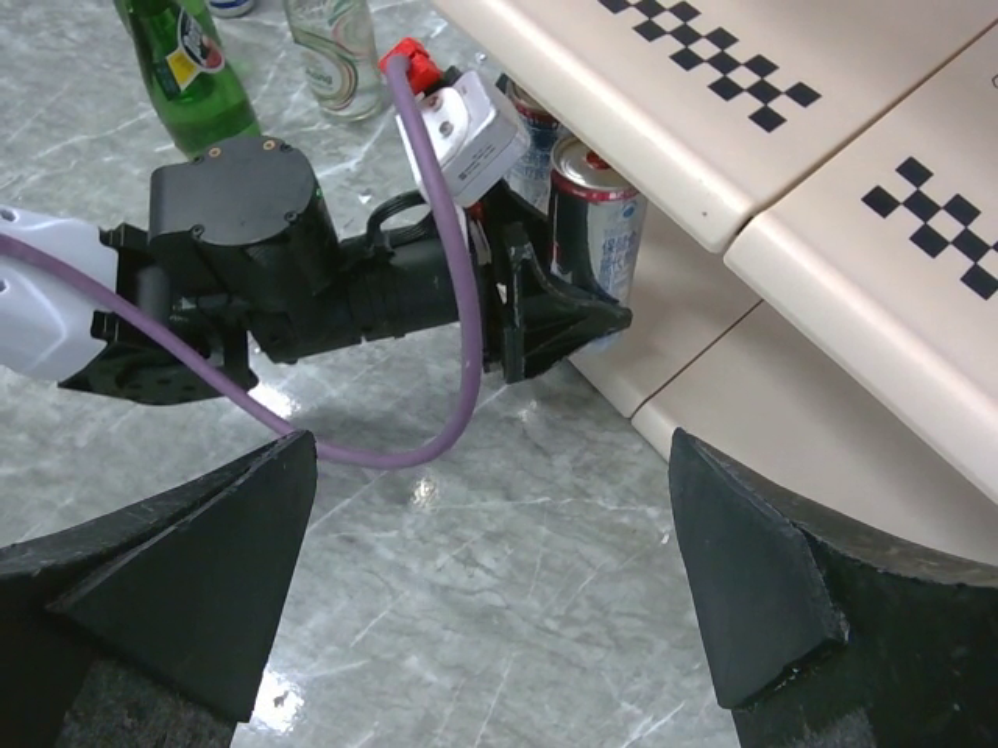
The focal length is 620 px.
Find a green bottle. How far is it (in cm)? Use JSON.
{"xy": [198, 97], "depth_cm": 44.4}
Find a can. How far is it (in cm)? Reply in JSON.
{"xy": [598, 209], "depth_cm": 30.8}
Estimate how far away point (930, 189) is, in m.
0.255
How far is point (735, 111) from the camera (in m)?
0.269
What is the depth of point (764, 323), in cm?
45.9
